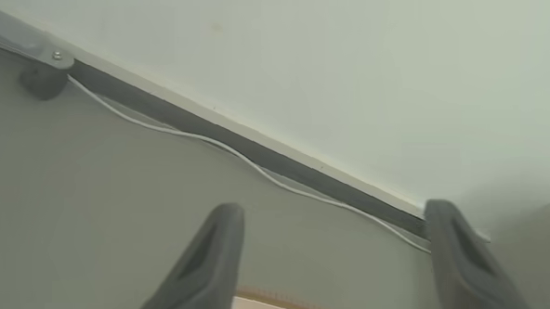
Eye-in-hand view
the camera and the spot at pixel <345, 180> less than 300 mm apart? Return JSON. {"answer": false}
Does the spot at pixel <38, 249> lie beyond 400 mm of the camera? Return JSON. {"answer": true}
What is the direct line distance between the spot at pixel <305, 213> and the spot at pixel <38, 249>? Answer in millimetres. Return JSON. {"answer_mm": 423}
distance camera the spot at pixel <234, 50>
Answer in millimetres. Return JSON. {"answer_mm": 753}
